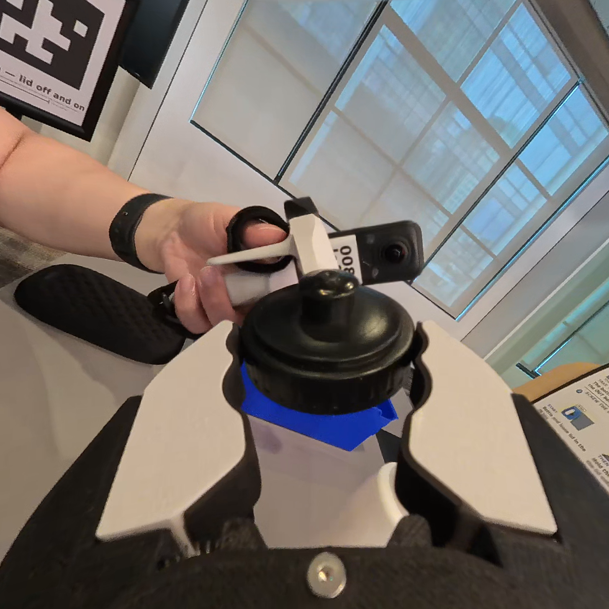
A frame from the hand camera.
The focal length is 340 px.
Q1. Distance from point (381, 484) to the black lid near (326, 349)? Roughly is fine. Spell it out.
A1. fourteen centimetres

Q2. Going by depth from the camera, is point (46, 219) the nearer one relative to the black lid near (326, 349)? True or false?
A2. false

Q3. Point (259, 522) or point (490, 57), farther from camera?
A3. point (490, 57)

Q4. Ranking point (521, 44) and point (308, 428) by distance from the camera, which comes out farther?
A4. point (521, 44)

